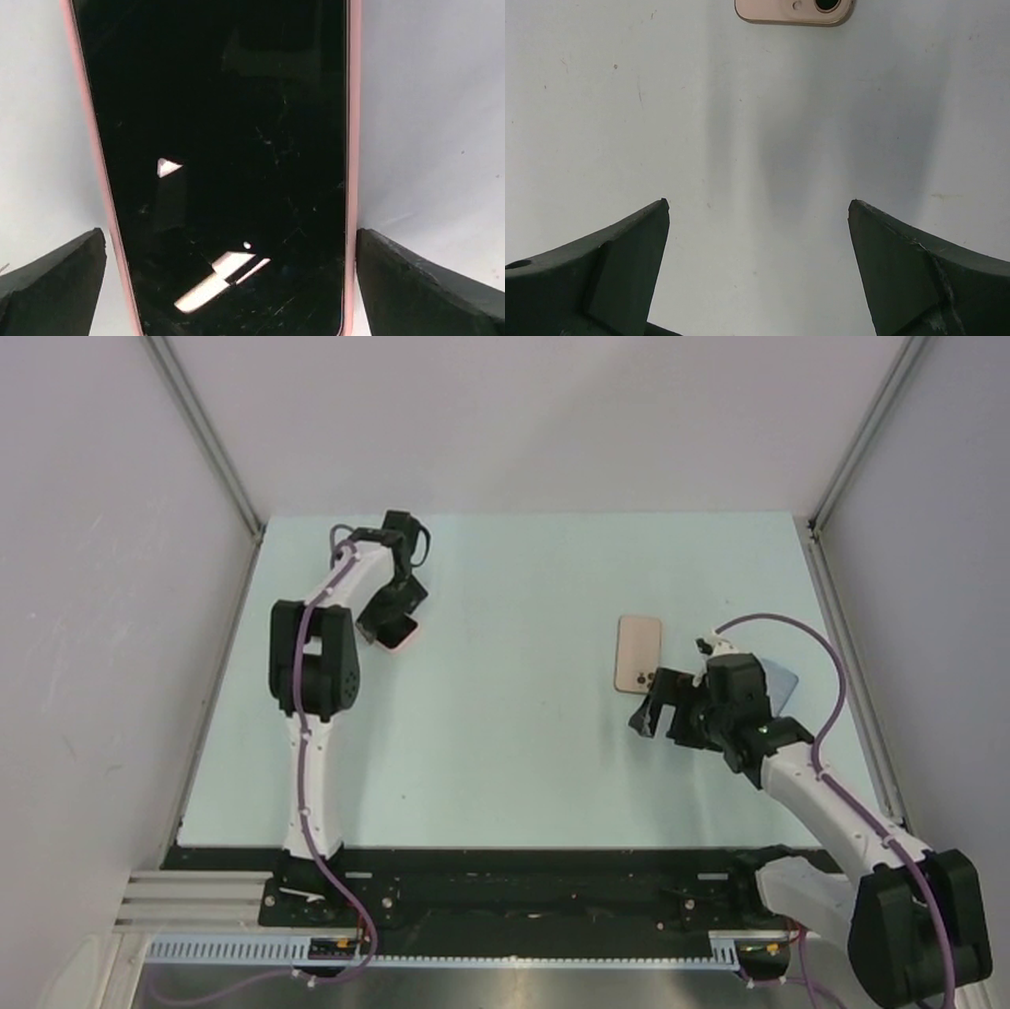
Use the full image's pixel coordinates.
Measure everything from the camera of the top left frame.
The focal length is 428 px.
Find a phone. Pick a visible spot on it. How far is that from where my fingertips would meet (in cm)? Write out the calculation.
Where the fingertips would meet: at (228, 241), depth ≈ 14.9 cm
Phone: at (219, 90), depth ≈ 12.4 cm
Ahead = object depth − fingertip depth = 12.4 − 14.9 = -2.5 cm
Right of the fingertips ≈ -0.2 cm
Down from the fingertips ≈ -4.7 cm
Total distance = √(ahead² + right² + down²) = √((-2.5)² + (-0.2)² + (-4.7)²) = 5.3 cm
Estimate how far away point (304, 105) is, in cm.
12.4
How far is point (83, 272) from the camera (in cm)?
13.0
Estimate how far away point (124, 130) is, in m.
0.131
